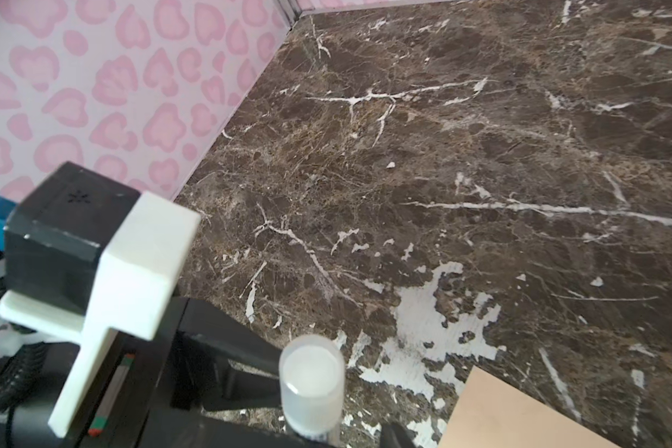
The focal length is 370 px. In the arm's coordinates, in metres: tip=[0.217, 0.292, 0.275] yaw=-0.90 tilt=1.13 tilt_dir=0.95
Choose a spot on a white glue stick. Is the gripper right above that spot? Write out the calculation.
White glue stick: pixel (312, 359)
Going straight down, the gripper lands at: (458, 444)
Offset right in the picture ≈ -0.015 m
Offset up in the picture ≈ 0.022 m
Picture right, in the arm's axes = (cos(yaw), sin(yaw)) = (cos(-0.90), sin(-0.90)) = (0.622, -0.783)
Picture up, in the arm's axes = (-sin(yaw), cos(yaw)) = (0.783, 0.622)
Move = offset right × picture right + offset up × picture up = -0.015 × (0.622, -0.783) + 0.022 × (0.783, 0.622) = (0.008, 0.025) m
Target = tip + move = (0.217, 0.292) + (0.008, 0.025) = (0.225, 0.317) m
Length of the move = √(0.008² + 0.025²) = 0.026 m
Lined up (within 0.02 m)? 0.026 ≥ 0.02, so no
